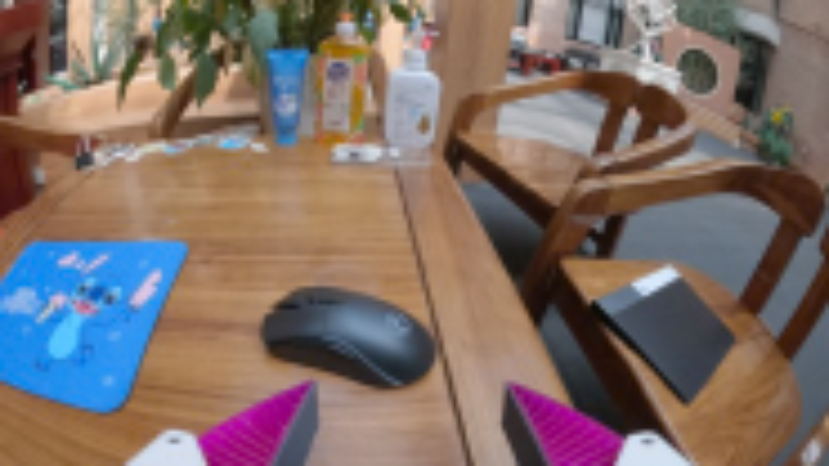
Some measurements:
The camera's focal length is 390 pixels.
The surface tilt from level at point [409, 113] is 88°.
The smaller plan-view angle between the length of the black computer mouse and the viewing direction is 81°.
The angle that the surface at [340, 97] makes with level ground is 89°.
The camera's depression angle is 31°.
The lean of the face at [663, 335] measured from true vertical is 85°.
